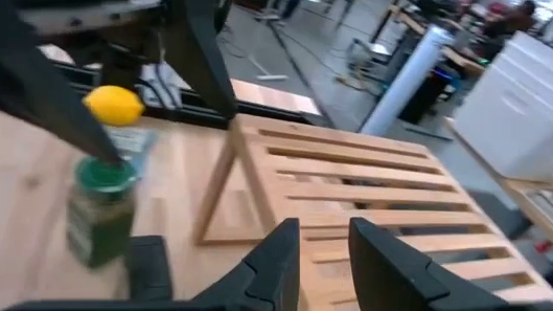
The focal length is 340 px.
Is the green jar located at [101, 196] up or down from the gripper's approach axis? Down
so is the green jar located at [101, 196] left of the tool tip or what Yep
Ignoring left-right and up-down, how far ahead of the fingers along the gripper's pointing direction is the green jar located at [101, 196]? Approximately 141 millimeters
